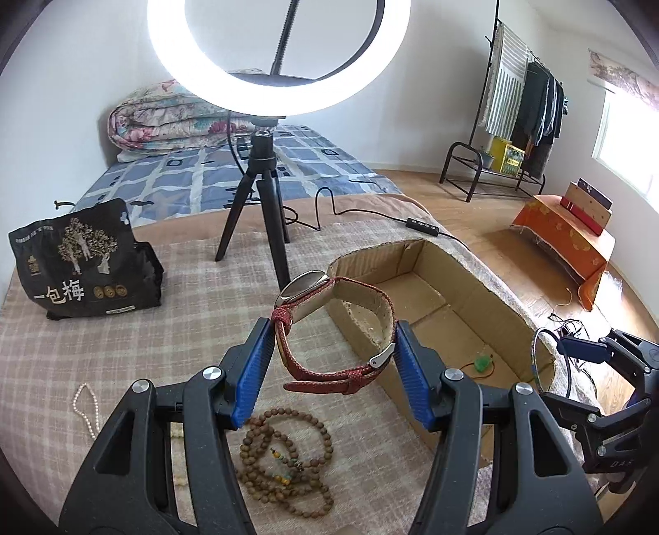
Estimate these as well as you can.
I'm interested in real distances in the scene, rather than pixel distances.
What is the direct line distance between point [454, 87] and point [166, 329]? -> The distance separating point [454, 87] and point [166, 329] is roughly 228.4 centimetres.
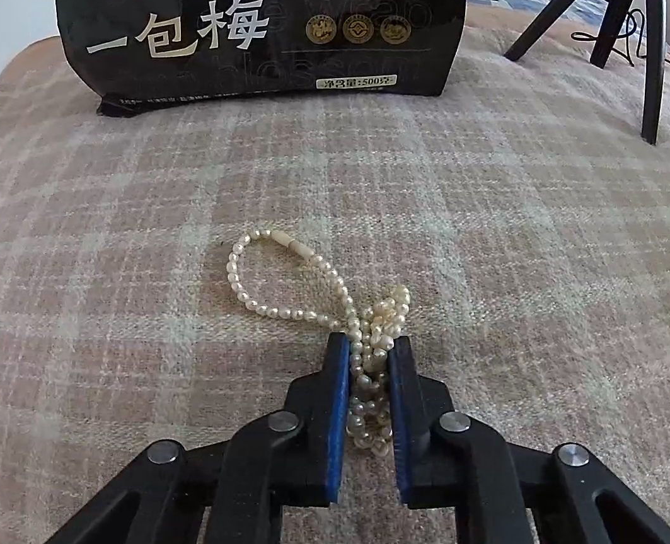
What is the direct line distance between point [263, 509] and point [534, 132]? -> The distance separating point [263, 509] and point [534, 132] is roughly 22.0 centimetres.
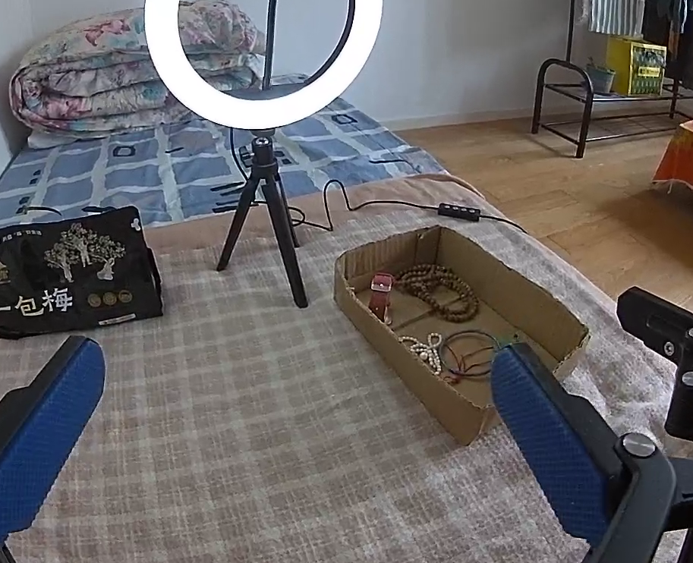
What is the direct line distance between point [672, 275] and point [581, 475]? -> The distance separating point [672, 275] and point [581, 475] is roughly 141.2 centimetres.
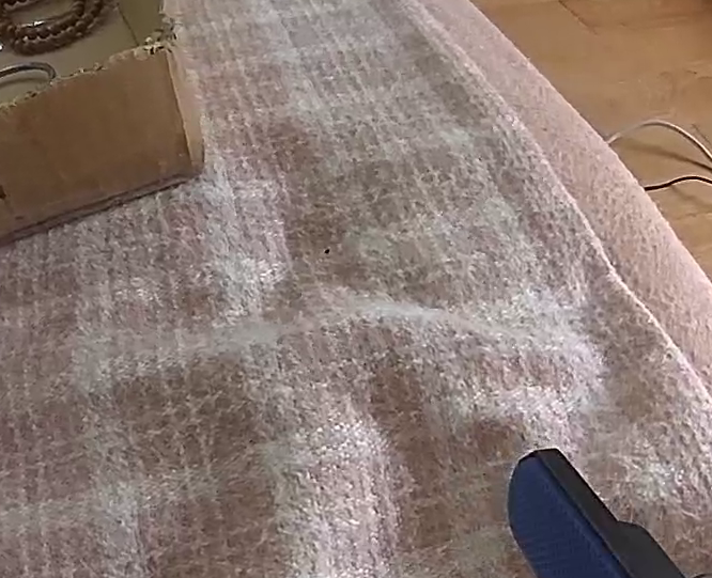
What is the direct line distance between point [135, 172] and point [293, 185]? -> The distance separating point [135, 172] and point [293, 185] is roughly 6.0 centimetres.
